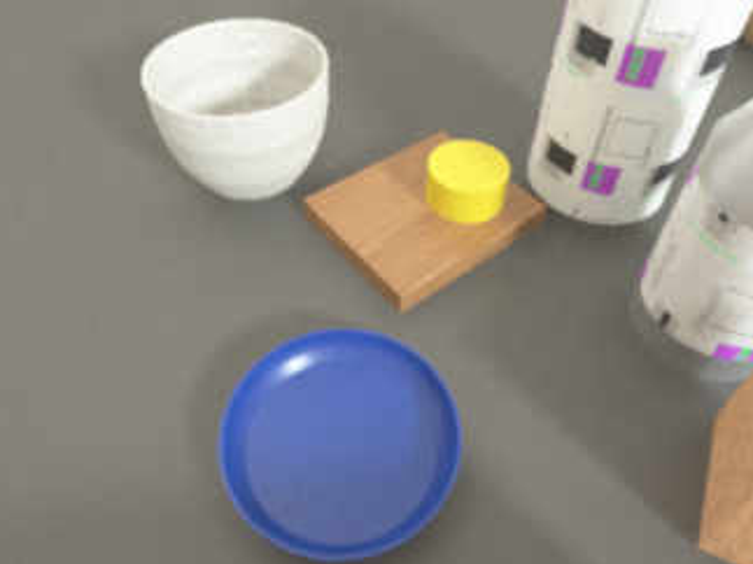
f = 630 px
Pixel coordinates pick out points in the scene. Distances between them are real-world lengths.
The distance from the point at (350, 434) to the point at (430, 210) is 4.4 inches.
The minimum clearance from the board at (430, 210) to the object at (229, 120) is 0.5 inches.
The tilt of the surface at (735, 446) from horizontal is 90 deg.
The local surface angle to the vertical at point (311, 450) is 90 deg.
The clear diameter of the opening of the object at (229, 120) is 3.2 inches.
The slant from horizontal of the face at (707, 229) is 90 deg.
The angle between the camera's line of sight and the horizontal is 51 deg.
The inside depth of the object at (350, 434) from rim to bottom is 0.4 inches.
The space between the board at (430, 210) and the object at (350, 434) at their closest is 0.9 inches.
